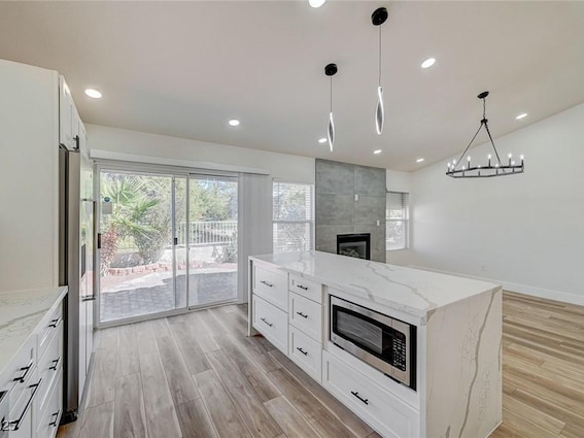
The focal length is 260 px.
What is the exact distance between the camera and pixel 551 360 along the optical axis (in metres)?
2.61

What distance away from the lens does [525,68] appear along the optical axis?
3098mm

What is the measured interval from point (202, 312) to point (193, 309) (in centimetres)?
16

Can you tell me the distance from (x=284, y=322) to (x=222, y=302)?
2034 millimetres

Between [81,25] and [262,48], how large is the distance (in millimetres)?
1317

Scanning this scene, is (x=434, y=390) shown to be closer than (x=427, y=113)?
Yes

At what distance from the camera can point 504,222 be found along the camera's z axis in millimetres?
5139

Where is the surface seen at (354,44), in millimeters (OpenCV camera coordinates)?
(558, -1550, 2333)

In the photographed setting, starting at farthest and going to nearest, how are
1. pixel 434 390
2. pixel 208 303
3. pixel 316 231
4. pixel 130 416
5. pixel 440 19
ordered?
pixel 316 231 → pixel 208 303 → pixel 440 19 → pixel 130 416 → pixel 434 390

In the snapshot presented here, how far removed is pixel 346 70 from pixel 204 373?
10.6ft

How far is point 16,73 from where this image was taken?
1546 millimetres

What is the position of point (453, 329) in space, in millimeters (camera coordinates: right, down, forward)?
(891, 608, 1455)

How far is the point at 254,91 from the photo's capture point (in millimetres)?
2843

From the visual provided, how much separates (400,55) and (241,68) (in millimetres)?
1532

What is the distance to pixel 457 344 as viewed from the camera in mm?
1479

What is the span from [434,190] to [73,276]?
22.5ft

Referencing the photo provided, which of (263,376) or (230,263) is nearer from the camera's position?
(263,376)

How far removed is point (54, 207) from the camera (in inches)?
64.4

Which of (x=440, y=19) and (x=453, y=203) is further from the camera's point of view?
(x=453, y=203)

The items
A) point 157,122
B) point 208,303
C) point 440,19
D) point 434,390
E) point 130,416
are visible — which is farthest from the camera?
point 208,303

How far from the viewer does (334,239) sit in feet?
17.9

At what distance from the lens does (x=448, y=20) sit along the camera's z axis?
7.30 feet

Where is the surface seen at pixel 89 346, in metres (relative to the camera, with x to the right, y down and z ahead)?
(-1.76, 1.11, 2.23)
